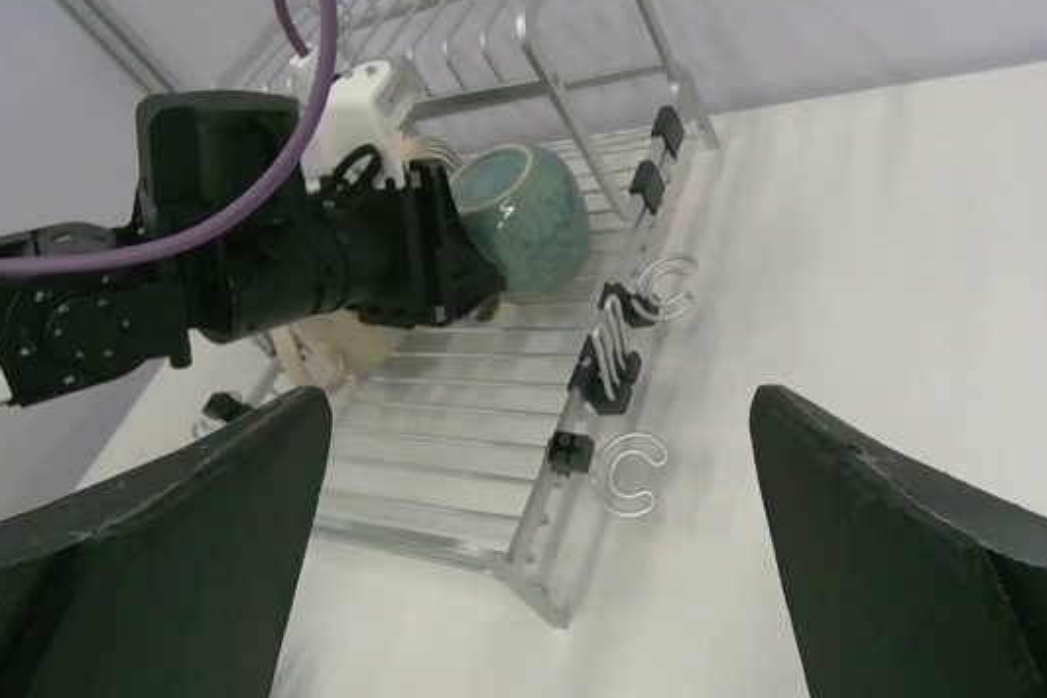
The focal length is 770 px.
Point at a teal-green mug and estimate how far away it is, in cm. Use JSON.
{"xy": [520, 197], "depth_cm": 53.3}
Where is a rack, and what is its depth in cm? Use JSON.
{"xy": [471, 453], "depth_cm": 56.3}
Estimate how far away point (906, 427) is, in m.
0.430
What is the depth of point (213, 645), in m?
0.098
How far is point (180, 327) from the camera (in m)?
0.337
